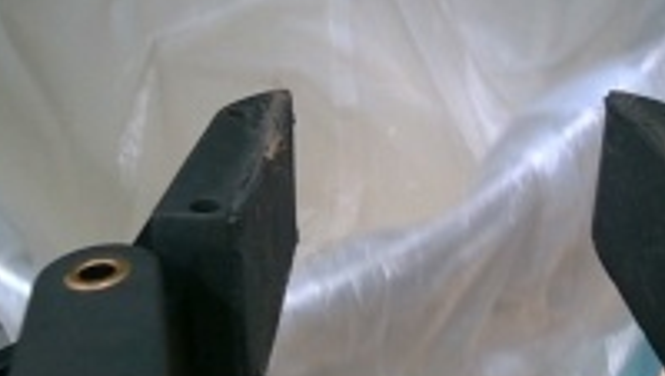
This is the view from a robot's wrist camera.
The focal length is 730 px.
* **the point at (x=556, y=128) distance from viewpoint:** 14.3cm
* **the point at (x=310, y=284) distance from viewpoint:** 12.9cm
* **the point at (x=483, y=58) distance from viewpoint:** 28.7cm
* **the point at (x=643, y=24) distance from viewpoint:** 16.9cm
